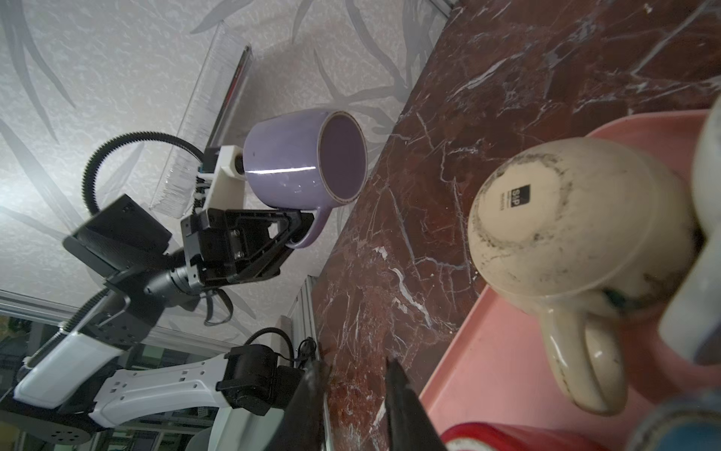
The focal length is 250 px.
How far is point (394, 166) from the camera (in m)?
0.51
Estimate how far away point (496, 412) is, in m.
0.19
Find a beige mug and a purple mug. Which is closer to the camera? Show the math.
Beige mug: at (582, 226), depth ≈ 11.3 cm
Purple mug: at (304, 149), depth ≈ 19.7 cm
Comparison: 11.3 < 19.7
Closer: beige mug
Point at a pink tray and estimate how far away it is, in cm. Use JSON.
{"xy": [479, 387], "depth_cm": 21.0}
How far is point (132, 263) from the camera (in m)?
0.25
